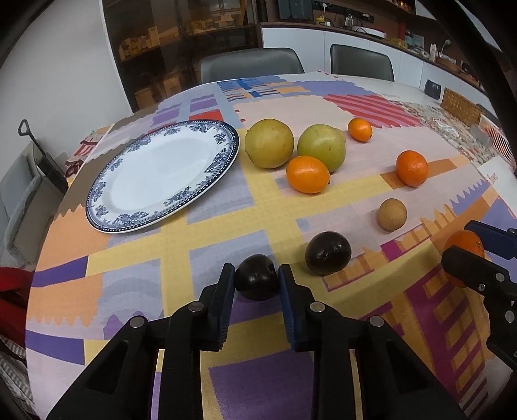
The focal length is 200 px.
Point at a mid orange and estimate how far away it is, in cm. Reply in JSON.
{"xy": [307, 174], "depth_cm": 15.4}
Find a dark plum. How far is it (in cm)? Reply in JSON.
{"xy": [256, 280], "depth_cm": 10.5}
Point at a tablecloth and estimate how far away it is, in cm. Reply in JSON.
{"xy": [180, 245], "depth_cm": 15.0}
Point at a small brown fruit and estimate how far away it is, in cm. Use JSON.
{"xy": [391, 214], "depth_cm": 12.6}
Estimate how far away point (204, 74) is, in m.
0.506
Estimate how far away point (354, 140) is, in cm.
22.5
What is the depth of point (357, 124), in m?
0.208
